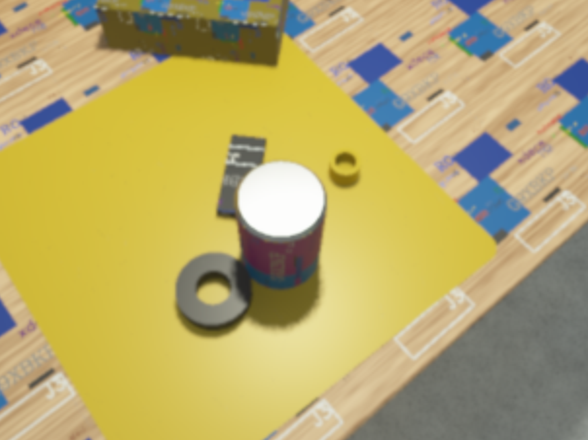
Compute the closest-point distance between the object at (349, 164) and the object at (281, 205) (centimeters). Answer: 5.8 centimeters
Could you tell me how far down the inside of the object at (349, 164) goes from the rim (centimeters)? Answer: 1.6 centimeters
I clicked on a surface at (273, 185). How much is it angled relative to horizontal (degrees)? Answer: 0 deg
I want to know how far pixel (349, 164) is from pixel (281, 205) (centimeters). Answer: 16.4 centimeters
